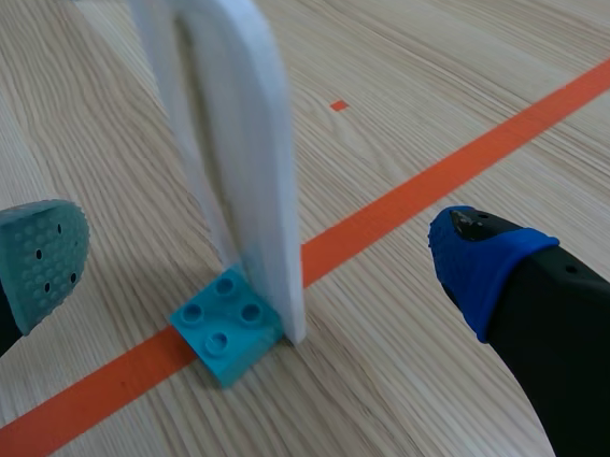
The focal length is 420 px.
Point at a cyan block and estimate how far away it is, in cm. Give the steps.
Pixel: (227, 323)
Edges: (201, 290), (257, 359)
Apparent size = √((257 − 201)² + (359 − 290)²) = 89 px
True size ≈ 3.6 cm
Distance from the camera = focal length × true size / apparent size = 420 × 3.6 / 89 = 17.0 cm
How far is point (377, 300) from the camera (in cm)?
18.7
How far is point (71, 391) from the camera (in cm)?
16.7
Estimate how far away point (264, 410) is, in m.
0.160
